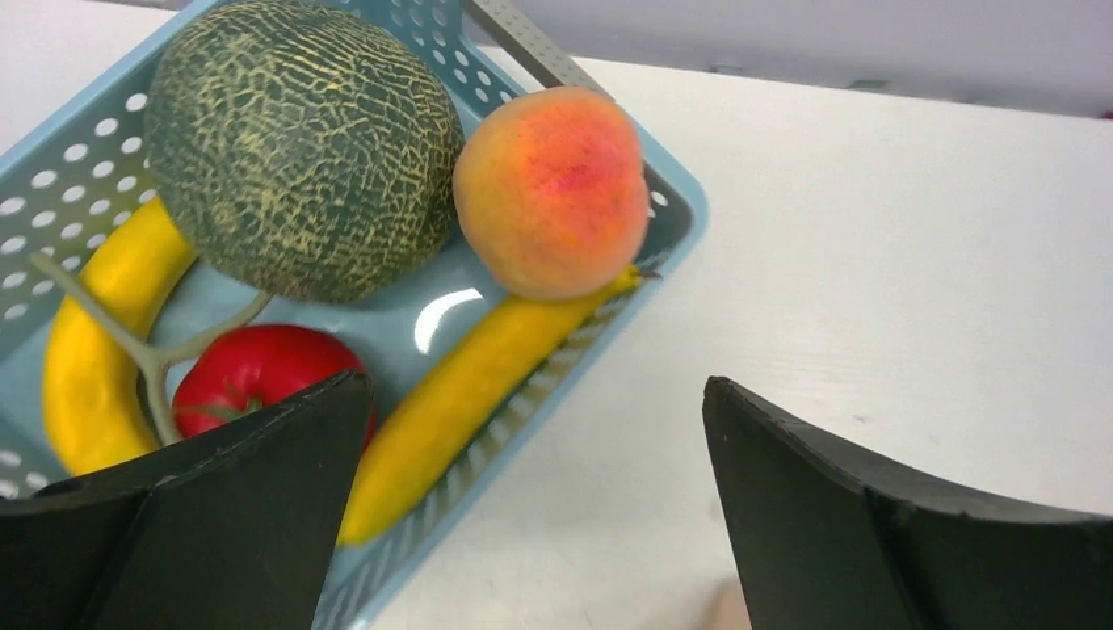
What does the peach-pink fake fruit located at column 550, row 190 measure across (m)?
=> 0.070 meters.
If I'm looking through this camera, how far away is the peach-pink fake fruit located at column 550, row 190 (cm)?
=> 19.4 centimeters.
